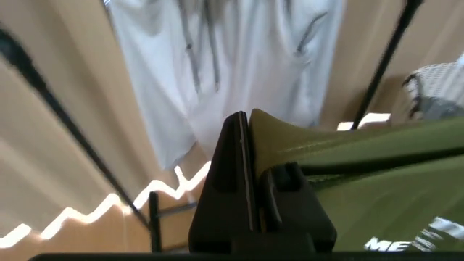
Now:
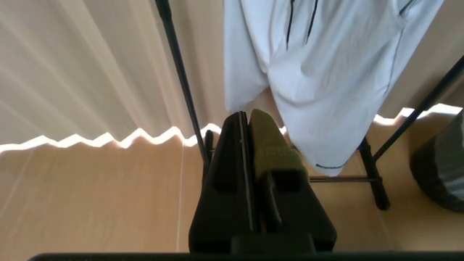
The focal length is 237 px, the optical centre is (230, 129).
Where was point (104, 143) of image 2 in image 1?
[19, 239]
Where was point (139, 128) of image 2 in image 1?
[67, 208]
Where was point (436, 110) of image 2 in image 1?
[368, 120]
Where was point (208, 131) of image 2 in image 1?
[150, 193]
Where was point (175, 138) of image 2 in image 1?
[113, 208]
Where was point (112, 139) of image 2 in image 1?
[29, 231]
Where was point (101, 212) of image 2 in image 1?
out of view
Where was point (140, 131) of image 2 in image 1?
[68, 211]
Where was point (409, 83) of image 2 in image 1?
[338, 102]
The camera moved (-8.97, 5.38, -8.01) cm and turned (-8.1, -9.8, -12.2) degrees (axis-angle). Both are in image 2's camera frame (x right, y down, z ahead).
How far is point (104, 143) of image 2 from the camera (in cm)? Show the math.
Same point in image 1: (19, 239)
Lens distortion: small
Corrected for the turn = (19, 239) rotated by (8.1, 9.8, 12.2) degrees = (77, 155)
Disparity in x = 77 − 104 = -27 px
Pixels from centre = 77 − 230 = -153 px
Depth = (focal length × move right − pixels from centre × move ahead) / disparity = (237 × (-8.97) − (-153) × (-8.01)) / (-27) = (-2125.89 − 1225.53) / (-27) = -3351.42 / (-27) = 124.1 cm
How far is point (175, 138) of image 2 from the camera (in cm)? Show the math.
Same point in image 1: (113, 208)
Lens distortion: small
Corrected for the turn = (113, 208) rotated by (8.1, 9.8, 12.2) degrees = (153, 149)
Disparity in x = 153 − 175 = -22 px
Pixels from centre = 153 − 230 = -77 px
Depth = (focal length × move right − pixels from centre × move ahead) / disparity = (237 × (-8.97) − (-77) × (-8.01)) / (-22) = (-2125.89 − 616.77) / (-22) = -2742.66 / (-22) = 124.7 cm
